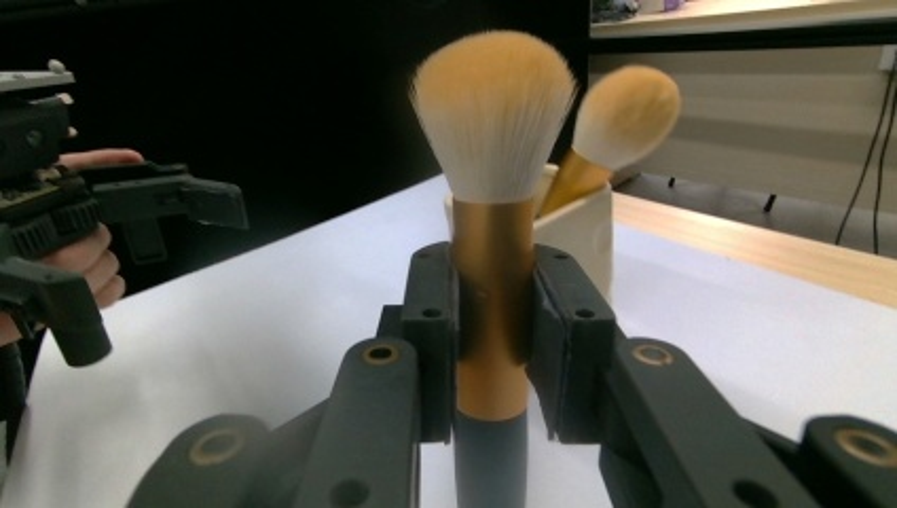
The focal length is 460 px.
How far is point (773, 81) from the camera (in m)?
1.194
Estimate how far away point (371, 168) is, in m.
0.971
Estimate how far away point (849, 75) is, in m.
1.075
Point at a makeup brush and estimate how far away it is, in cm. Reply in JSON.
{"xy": [627, 113], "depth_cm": 22.2}
